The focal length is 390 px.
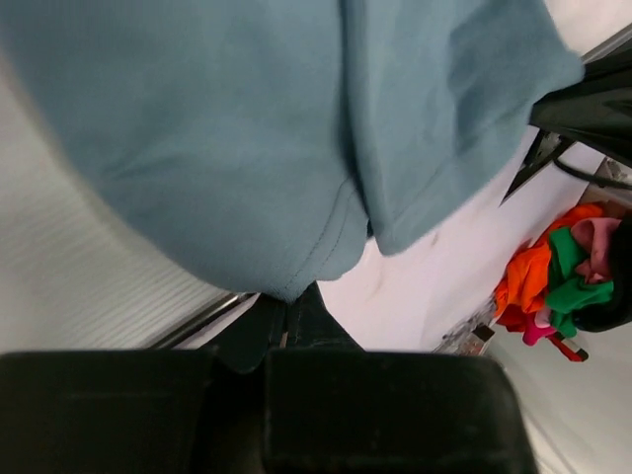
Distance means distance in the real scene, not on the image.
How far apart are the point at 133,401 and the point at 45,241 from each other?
101 millimetres

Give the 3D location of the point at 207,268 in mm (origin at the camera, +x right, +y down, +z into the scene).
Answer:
(-35, 10, 136)

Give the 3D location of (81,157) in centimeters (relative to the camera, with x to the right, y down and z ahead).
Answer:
(-6.1, -2.2, 10.3)

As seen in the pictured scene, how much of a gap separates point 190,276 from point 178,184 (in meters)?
0.049

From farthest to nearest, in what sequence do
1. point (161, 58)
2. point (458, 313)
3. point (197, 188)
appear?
point (458, 313)
point (197, 188)
point (161, 58)

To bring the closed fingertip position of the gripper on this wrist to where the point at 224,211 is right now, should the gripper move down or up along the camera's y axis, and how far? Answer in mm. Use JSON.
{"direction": "up", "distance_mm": 27}

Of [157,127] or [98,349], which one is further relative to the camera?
[98,349]

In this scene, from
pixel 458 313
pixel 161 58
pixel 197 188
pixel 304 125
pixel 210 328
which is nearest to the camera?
pixel 161 58

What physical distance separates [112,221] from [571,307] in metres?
0.702

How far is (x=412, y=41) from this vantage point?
16.2 cm

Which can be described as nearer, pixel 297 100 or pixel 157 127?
pixel 157 127

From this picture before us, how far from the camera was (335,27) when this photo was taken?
0.136 meters

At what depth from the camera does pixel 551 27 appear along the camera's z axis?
0.183 meters

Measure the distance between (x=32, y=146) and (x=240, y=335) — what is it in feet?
0.231

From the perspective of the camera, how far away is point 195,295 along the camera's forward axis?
0.165 m

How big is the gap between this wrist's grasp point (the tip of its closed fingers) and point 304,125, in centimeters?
6.2

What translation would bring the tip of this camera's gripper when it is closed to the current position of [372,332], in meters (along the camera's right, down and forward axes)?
(0.063, 0.065, 0.196)

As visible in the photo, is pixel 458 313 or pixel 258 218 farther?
pixel 458 313

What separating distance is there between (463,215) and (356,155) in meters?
0.199

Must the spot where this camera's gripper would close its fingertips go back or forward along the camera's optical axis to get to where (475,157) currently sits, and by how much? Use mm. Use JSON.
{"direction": "forward", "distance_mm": 41}

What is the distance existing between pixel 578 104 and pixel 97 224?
205 mm

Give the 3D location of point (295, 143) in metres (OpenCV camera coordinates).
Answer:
(-0.005, -0.038, 0.151)

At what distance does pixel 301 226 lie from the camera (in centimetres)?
14.9

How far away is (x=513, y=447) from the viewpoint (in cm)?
3.0

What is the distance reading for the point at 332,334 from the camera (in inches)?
3.46

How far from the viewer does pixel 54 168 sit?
0.334 feet

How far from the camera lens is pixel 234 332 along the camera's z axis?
89mm
